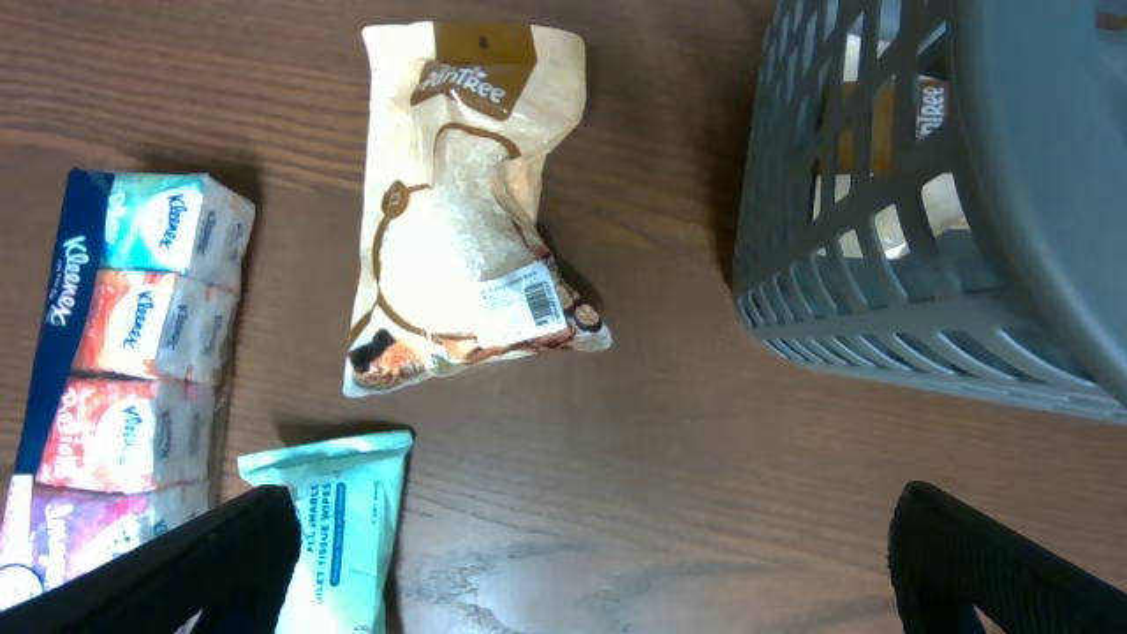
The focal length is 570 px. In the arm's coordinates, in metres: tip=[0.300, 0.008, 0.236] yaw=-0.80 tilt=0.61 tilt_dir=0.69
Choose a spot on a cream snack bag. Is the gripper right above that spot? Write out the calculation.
Cream snack bag: pixel (467, 300)
Spot straight below the gripper: (542, 437)
Error right in the image ≈ -0.043 m
Error up in the image ≈ 0.076 m
Image right, in the arm's axes = (cos(yaw), sin(yaw)) = (cos(-0.80), sin(-0.80)) = (0.697, -0.717)
Image up, in the arm's axes = (-sin(yaw), cos(yaw)) = (0.717, 0.697)
Move = error right * image right + error up * image up = -0.043 * (0.697, -0.717) + 0.076 * (0.717, 0.697) = (0.025, 0.084) m
Target = tip + move = (0.300, 0.008) + (0.025, 0.084) = (0.325, 0.092) m
Length of the move = sqrt(0.025^2 + 0.084^2) = 0.088 m
Lined up (within 0.02 m)? 0.088 >= 0.02, so no
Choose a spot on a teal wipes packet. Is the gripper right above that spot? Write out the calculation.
Teal wipes packet: pixel (342, 474)
Spot straight below the gripper: (542, 437)
Error right in the image ≈ -0.105 m
Error up in the image ≈ -0.018 m
Image right, in the arm's axes = (cos(yaw), sin(yaw)) = (cos(-0.80), sin(-0.80)) = (0.697, -0.717)
Image up, in the arm's axes = (-sin(yaw), cos(yaw)) = (0.717, 0.697)
Move = error right * image right + error up * image up = -0.105 * (0.697, -0.717) + (-0.018) * (0.717, 0.697) = (-0.086, 0.063) m
Target = tip + move = (0.300, 0.008) + (-0.086, 0.063) = (0.214, 0.071) m
Length of the move = sqrt((-0.086)^2 + 0.063^2) = 0.107 m
Lined up (within 0.02 m)? 0.107 >= 0.02, so no
